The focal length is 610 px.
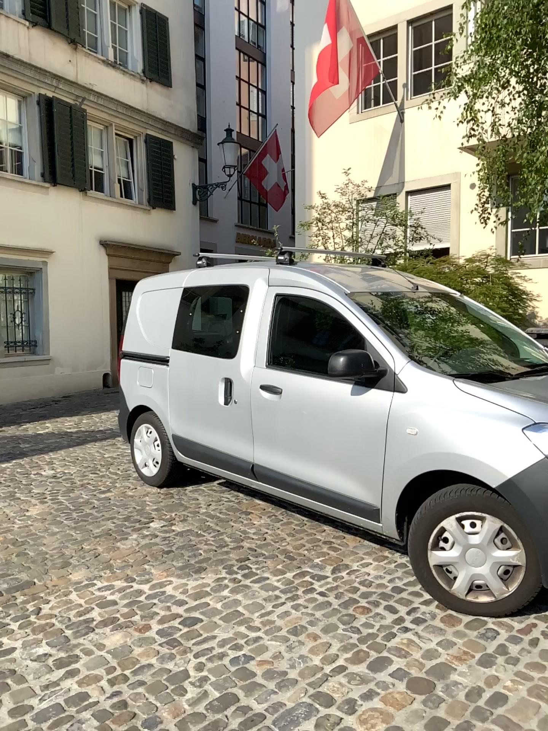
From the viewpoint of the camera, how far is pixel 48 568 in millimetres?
3336

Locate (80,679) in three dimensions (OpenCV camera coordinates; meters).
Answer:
(-0.76, 1.23, 2.37)

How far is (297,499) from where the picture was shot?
4055 millimetres

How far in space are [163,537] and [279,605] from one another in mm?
1132

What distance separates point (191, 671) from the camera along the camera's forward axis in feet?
7.91

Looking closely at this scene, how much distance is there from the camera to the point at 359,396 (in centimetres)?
320

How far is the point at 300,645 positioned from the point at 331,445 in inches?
43.2

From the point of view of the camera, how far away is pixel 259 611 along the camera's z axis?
2.85m

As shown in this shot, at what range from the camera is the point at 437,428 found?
2836 mm

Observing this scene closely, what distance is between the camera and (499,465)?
103 inches

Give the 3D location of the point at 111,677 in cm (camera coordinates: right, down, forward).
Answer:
(-64, 123, 238)

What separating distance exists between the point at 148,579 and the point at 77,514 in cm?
122

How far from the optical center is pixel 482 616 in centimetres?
277

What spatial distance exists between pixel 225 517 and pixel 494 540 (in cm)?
192

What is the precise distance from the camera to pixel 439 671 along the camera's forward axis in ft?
7.77

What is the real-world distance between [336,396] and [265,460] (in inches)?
29.0

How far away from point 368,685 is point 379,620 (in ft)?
1.59

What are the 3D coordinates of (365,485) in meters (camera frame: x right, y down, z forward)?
(0.47, 0.64, 3.19)
